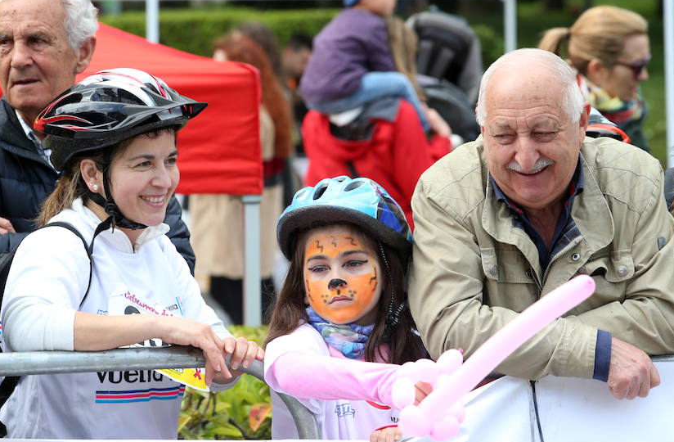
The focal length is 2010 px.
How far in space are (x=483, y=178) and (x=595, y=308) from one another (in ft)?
1.78

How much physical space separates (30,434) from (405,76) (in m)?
8.28

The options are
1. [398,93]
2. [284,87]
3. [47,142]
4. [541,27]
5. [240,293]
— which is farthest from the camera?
[541,27]

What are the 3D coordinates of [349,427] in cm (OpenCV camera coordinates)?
(4, 60, 588)

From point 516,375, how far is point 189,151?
523cm

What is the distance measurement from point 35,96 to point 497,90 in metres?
2.37

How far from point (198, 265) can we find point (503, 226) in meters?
11.5

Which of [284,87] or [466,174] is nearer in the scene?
[466,174]

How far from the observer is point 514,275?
5.68 metres

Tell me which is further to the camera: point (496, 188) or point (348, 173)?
point (348, 173)

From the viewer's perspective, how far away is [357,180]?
6.29 m

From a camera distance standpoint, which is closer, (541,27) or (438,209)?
(438,209)

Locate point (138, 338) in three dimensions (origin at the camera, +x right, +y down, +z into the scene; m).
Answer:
(-0.51, 0.30, 5.22)

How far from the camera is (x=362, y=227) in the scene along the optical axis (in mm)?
6047

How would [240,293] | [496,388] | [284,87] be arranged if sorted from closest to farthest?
[496,388]
[240,293]
[284,87]

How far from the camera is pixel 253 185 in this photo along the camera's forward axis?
10561 millimetres

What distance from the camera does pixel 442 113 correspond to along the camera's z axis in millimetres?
16490

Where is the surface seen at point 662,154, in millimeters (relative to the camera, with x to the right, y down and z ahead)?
(4929, -1008, 30432)

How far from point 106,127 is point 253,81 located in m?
4.37

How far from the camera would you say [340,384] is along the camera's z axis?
198 inches

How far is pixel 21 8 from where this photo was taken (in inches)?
291

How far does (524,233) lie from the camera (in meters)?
5.65

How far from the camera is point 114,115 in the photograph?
5.90 metres
